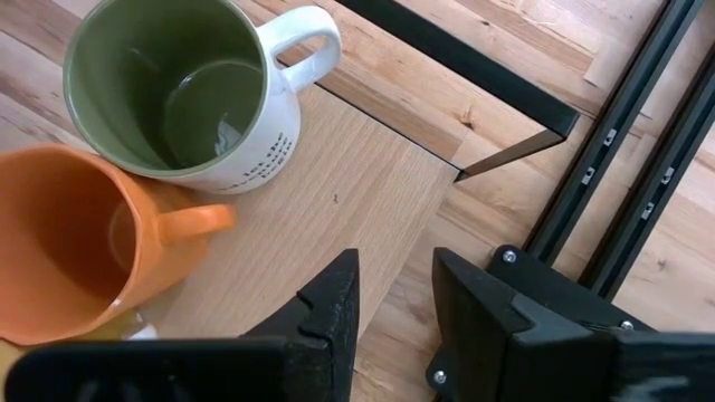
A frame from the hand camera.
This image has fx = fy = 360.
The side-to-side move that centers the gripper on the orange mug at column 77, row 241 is 186mm left.
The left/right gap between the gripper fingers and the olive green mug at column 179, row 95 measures 139mm left.
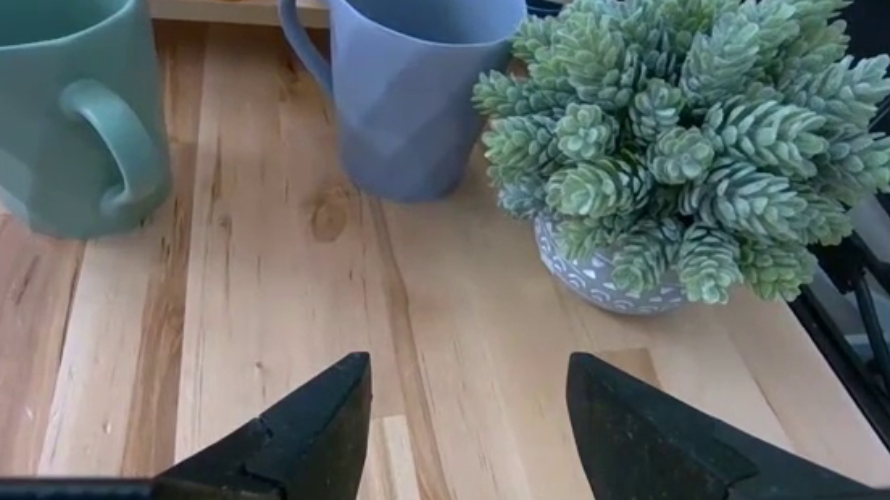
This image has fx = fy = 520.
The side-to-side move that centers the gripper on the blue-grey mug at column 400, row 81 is 23mm left.
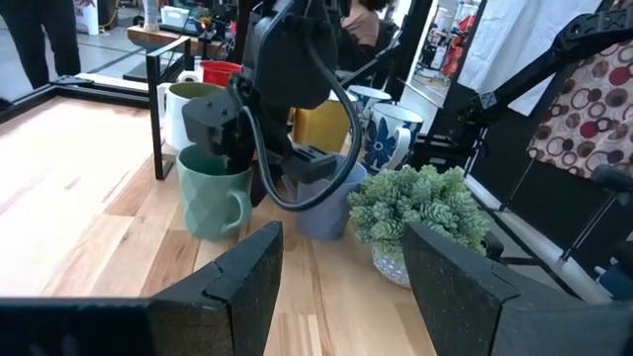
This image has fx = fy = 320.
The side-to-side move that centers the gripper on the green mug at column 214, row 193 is 127mm left.
